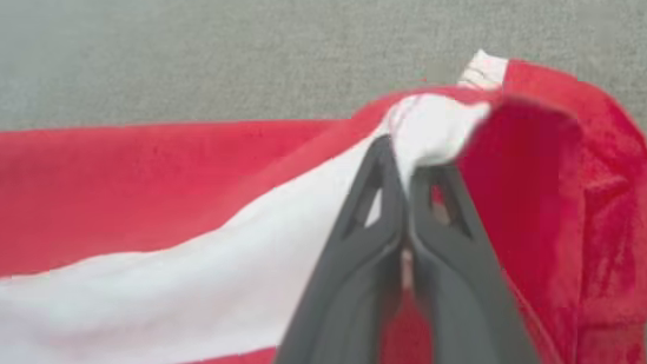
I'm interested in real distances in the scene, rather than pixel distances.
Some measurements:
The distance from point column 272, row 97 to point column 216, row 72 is 48 mm.
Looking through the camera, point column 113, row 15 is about 404 mm away.
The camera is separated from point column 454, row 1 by 269 mm.
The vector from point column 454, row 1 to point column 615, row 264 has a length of 161 mm.
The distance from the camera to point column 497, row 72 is 211 mm.
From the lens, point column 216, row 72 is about 311 mm away.
